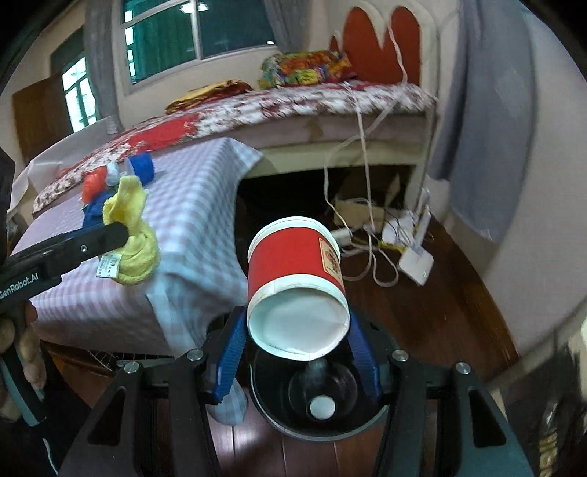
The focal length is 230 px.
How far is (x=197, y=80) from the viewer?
1552mm

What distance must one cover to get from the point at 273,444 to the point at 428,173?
823 mm

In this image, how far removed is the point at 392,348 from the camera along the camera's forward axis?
0.270 feet

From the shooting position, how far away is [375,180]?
95.5cm

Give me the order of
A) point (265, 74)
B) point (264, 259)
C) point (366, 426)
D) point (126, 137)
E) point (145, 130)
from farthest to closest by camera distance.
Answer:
point (265, 74), point (126, 137), point (145, 130), point (366, 426), point (264, 259)

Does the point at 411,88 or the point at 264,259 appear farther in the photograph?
the point at 411,88

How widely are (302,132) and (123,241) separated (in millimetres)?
641

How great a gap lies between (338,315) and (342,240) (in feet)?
2.317

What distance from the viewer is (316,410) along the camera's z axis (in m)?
0.384

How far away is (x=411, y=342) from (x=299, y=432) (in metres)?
0.446

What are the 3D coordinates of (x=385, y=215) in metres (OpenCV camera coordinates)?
(0.351, -0.150, 0.837)

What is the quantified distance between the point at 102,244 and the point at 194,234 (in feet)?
0.526

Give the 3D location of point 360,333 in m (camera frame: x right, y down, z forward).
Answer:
(0.029, 0.035, 0.093)

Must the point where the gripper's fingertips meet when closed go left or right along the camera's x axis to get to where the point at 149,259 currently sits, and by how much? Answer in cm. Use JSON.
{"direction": "left", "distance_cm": 11.4}

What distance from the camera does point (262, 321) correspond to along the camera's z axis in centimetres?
10.2

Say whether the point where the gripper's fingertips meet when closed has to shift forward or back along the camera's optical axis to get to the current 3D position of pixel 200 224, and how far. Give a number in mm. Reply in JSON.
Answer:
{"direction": "forward", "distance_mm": 164}

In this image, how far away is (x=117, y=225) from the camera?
0.387 feet

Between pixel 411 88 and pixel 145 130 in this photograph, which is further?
pixel 145 130

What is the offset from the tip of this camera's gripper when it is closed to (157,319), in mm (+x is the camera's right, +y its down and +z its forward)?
(-165, 42, 92)

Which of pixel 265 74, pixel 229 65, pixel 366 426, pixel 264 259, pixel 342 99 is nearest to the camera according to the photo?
pixel 264 259

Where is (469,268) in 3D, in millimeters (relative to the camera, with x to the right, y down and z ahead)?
(601, 52, 615)

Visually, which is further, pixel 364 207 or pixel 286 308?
pixel 364 207

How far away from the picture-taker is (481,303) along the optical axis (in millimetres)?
541

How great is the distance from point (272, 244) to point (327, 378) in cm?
50.0

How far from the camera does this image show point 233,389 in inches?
10.77

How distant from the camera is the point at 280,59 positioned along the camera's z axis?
1.109m

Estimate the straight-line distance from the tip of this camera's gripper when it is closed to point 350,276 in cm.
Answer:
62.9
